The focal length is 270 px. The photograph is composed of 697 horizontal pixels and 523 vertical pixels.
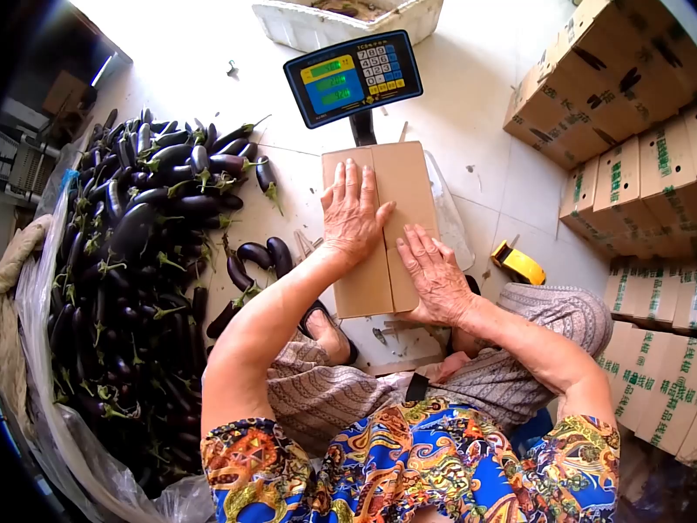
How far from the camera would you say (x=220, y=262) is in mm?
771

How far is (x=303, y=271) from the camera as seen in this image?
0.345 metres

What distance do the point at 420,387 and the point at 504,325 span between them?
19.3cm

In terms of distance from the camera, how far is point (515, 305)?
1.543 feet

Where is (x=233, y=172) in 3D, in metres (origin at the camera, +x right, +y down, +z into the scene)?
(-0.337, -0.252, 0.691)

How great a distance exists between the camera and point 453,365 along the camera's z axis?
1.710ft

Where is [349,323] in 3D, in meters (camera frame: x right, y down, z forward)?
(0.002, 0.170, 0.727)

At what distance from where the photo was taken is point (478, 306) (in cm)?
35.3

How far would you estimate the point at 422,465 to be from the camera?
236 mm

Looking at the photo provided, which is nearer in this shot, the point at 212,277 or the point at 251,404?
the point at 251,404

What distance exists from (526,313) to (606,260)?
639 millimetres

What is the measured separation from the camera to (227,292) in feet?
2.531

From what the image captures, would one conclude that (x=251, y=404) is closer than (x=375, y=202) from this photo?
Yes

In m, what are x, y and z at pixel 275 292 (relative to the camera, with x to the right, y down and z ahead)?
(-0.088, 0.036, 0.313)

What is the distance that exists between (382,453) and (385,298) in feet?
0.772

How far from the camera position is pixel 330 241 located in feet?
1.315

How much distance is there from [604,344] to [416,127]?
2.468 feet

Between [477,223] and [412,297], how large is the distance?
1.398ft

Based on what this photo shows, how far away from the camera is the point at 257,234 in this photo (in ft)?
2.505

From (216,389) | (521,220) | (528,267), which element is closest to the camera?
(216,389)

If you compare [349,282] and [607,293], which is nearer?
[349,282]

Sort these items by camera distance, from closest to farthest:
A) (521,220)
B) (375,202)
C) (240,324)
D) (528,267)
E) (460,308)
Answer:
(240,324) < (460,308) < (375,202) < (528,267) < (521,220)

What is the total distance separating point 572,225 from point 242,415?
961 mm
